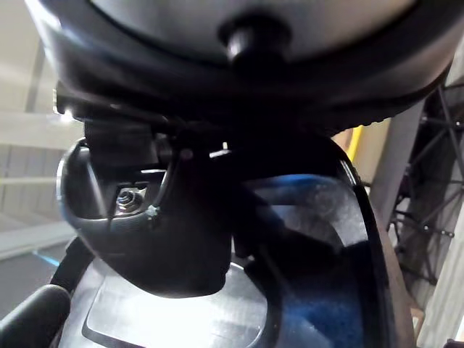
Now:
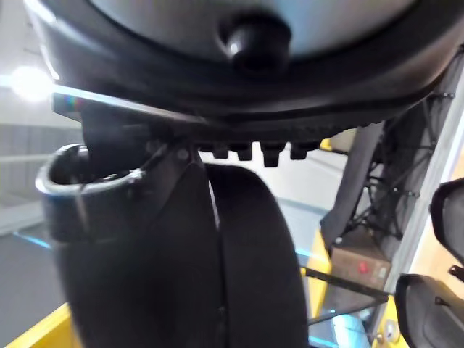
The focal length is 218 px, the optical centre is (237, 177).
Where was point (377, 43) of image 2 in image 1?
on the gripper
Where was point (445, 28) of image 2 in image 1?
on the gripper
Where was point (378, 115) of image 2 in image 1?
on the gripper
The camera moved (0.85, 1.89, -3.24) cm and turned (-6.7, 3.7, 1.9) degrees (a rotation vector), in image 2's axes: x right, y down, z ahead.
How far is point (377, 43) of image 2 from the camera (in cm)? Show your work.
Same point in image 1: it moves with the camera, so can't triangulate
Depth by eye: about 5.3 cm
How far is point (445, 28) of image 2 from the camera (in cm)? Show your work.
Same point in image 1: it moves with the camera, so can't triangulate
Depth by eye: about 4.9 cm
